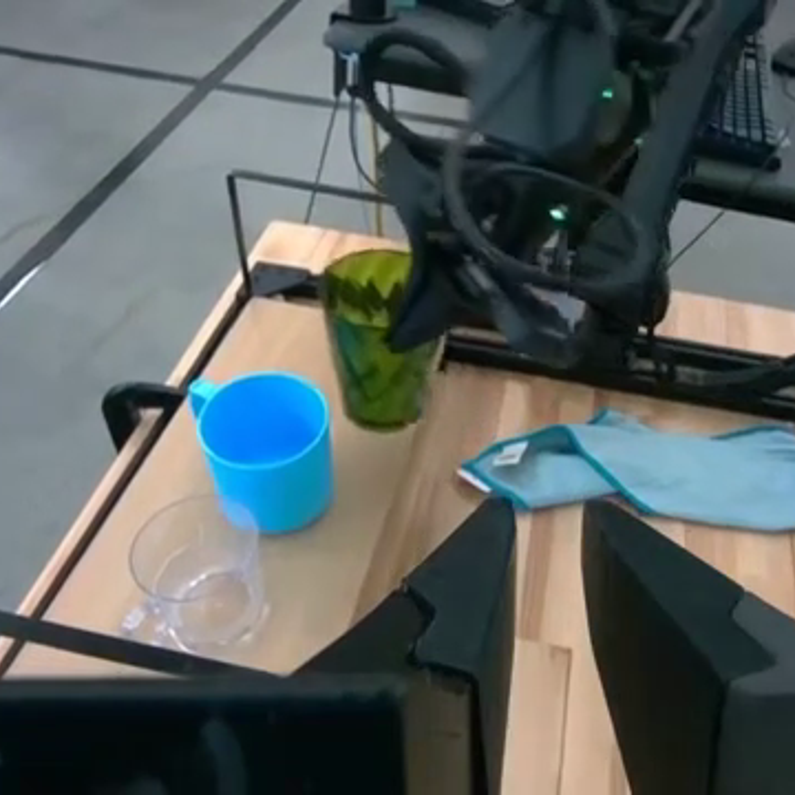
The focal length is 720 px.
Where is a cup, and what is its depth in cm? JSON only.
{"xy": [197, 573], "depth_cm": 52.4}
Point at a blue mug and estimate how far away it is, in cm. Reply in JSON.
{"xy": [261, 416], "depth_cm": 55.9}
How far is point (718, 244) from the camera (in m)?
2.29
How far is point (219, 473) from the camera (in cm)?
51.1
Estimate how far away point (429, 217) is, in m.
0.40
